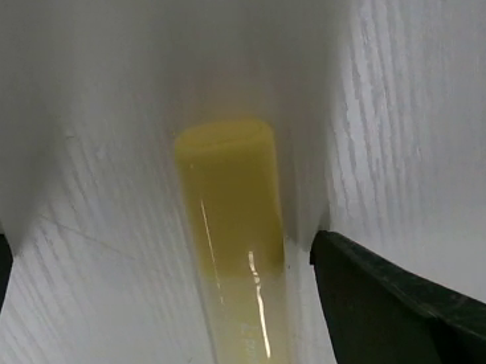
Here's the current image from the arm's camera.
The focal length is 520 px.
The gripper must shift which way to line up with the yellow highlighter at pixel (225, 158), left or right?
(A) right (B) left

(A) right

